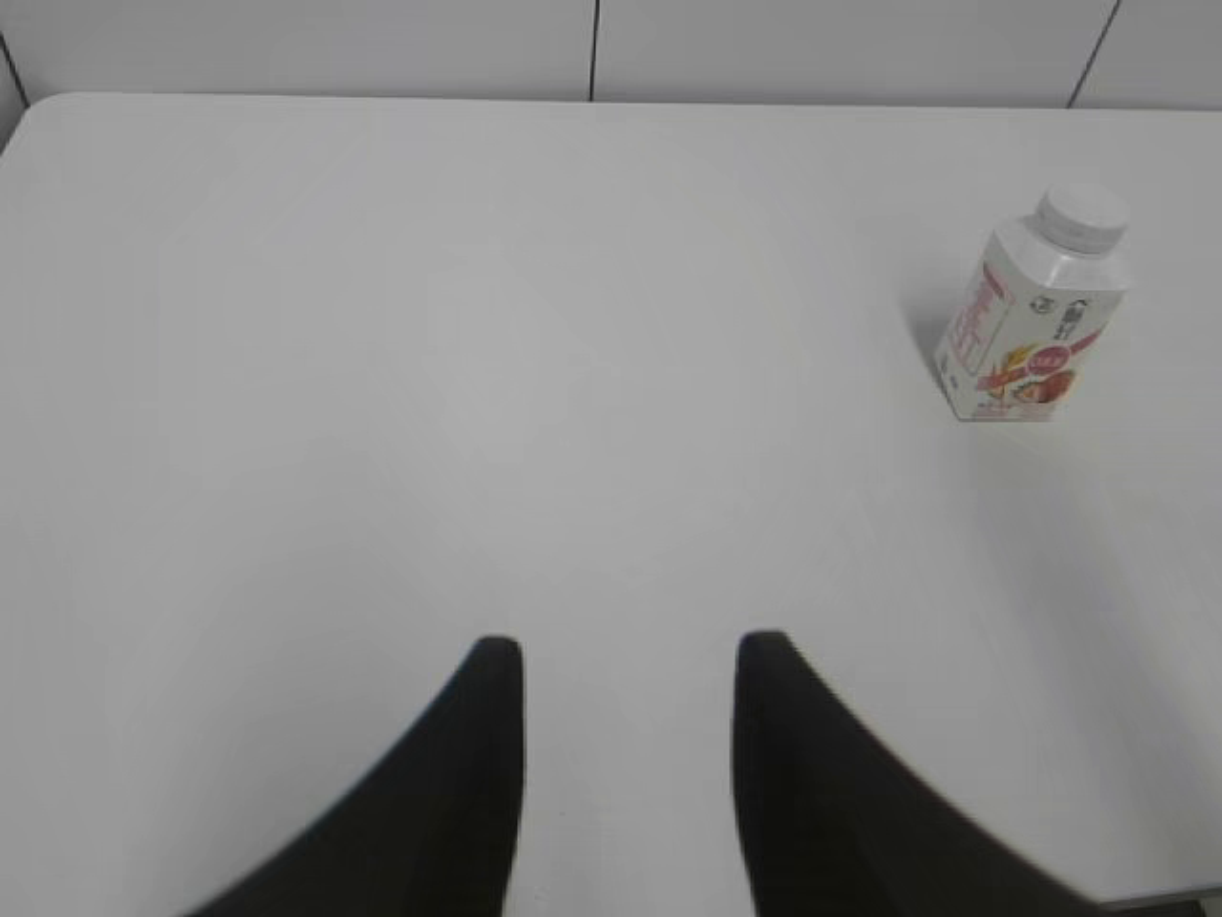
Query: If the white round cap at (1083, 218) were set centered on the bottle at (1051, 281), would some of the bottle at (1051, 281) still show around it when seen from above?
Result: Yes.
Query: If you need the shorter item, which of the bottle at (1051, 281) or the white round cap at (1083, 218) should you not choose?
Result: The bottle.
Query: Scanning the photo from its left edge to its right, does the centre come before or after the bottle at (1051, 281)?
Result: Before.
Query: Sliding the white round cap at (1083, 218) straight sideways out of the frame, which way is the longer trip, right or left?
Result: Left.
